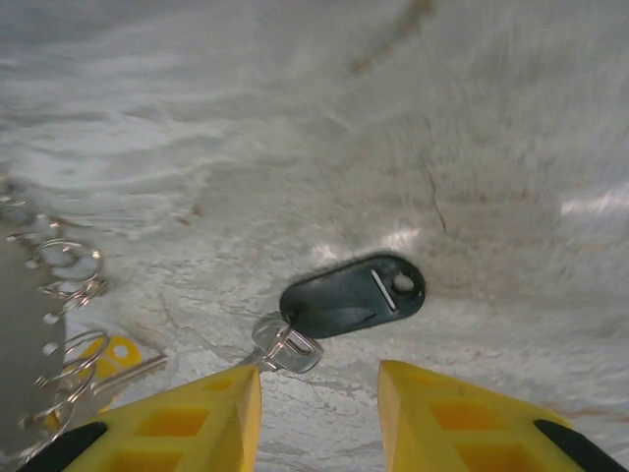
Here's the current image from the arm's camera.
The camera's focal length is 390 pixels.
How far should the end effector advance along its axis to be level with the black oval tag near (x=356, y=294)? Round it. 3 centimetres.
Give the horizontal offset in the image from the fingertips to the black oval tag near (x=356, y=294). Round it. Right: 1 centimetre.
